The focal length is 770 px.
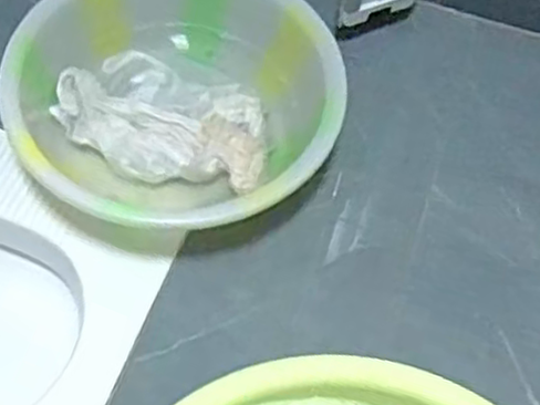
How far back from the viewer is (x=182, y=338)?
2.606 feet

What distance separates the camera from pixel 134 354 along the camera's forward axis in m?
0.776

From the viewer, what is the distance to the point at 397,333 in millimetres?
831

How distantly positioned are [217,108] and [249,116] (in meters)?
0.038

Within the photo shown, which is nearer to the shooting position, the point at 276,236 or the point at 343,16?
the point at 276,236

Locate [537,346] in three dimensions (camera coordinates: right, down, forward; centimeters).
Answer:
(27.1, 14.7, 81.6)

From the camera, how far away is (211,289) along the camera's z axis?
82.3 cm

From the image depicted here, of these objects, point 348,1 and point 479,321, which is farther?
point 348,1

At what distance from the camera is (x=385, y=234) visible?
88.0 centimetres

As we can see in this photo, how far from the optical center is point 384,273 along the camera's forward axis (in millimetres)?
860

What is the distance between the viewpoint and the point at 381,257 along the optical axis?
2.851ft

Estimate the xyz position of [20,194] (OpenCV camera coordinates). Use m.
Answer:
(-0.300, -0.010, 0.901)

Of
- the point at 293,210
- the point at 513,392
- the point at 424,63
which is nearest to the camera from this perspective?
the point at 513,392

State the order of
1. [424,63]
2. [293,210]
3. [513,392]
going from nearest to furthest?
[513,392], [293,210], [424,63]

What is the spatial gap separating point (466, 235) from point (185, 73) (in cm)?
37.4

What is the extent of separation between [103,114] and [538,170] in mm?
516

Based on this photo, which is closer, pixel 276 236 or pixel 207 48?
pixel 276 236

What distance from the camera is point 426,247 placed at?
87.6 centimetres

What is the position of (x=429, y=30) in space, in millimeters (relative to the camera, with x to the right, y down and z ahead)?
(215, -233, 1047)

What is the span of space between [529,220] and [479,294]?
114 millimetres

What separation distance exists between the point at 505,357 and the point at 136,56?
0.532 metres

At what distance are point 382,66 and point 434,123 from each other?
10.1cm

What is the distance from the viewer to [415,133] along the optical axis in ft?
3.107
